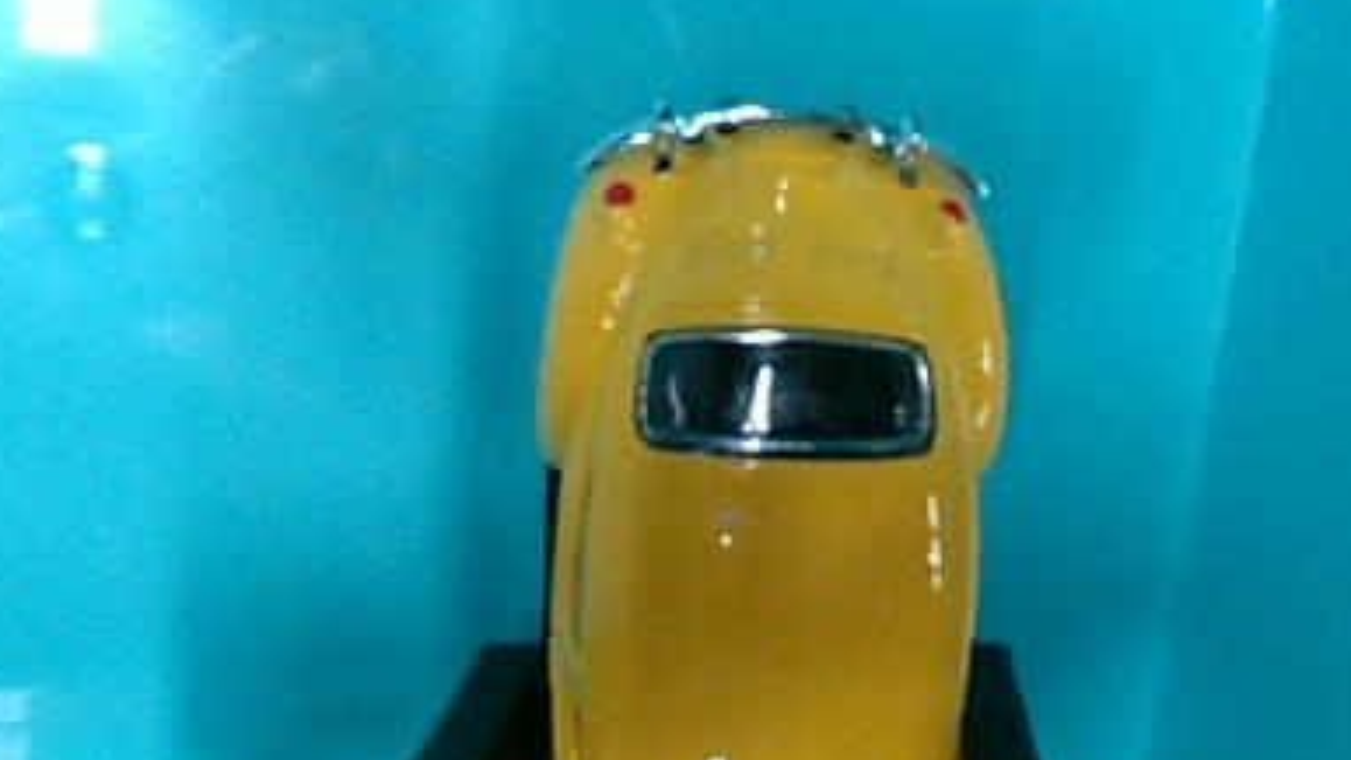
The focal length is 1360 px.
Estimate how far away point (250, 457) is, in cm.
16.5
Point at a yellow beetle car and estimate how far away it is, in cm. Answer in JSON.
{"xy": [771, 401], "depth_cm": 12.6}
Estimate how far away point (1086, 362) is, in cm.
19.0
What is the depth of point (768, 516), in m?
0.126
